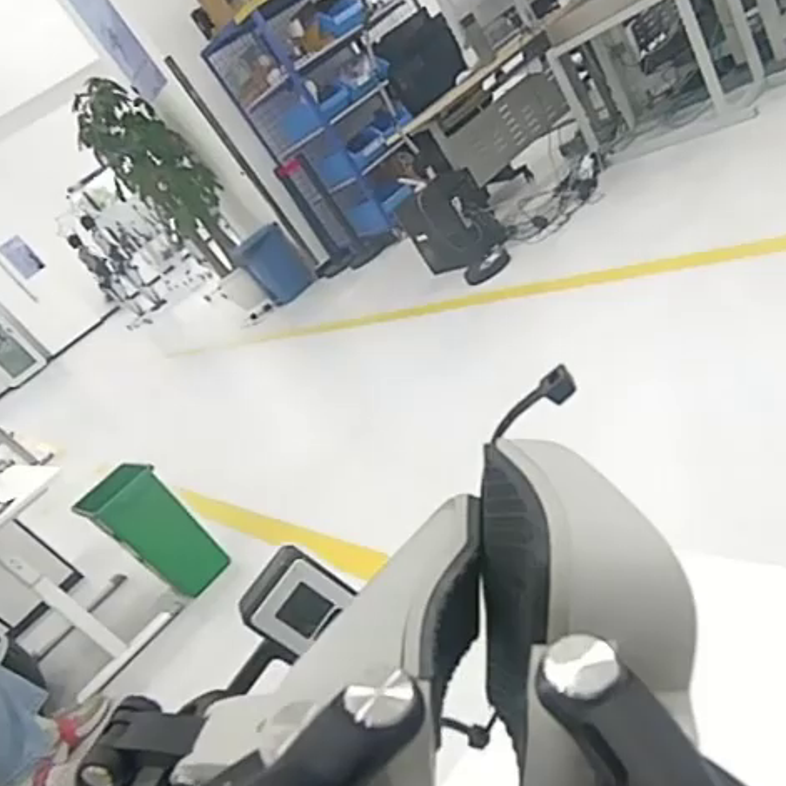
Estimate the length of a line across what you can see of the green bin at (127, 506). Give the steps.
Real size ≈ 49.3 cm
Opposite edges: (103, 479), (204, 588)
Size in the image = √((204 − 103)² + (588 − 479)²) = 149 px
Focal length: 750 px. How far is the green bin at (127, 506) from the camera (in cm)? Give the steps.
Depth = focal length × real size ÷ size in the image = 750 × 49.3 ÷ 149 = 248.2 cm
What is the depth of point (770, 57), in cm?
354.1
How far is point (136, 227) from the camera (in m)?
5.89
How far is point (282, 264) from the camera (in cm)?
546.6
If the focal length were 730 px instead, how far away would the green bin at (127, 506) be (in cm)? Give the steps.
Depth = focal length × real size ÷ size in the image = 730 × 49.3 ÷ 149 = 241.5 cm
